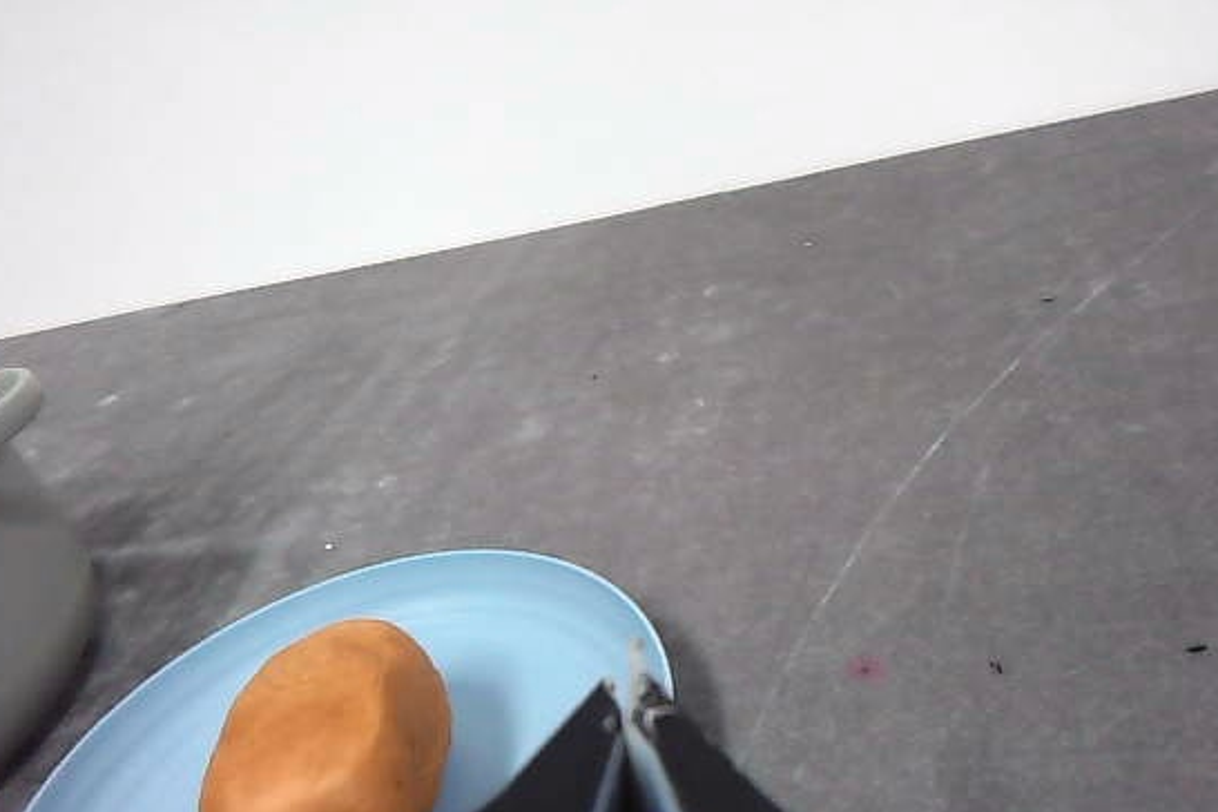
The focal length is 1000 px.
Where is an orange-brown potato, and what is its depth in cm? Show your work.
Location: (331, 752)
Opposite edges: (213, 757), (445, 757)
Span in the image = 445 - 213 = 232 px
Real span ≈ 6.1 cm
Depth = focal length × real span / span in the image = 1000 × 6.1 / 232 = 26.3 cm
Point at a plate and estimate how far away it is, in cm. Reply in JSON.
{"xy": [525, 630], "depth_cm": 35.1}
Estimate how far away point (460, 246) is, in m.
0.804
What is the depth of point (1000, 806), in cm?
25.4
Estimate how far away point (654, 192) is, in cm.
76.4
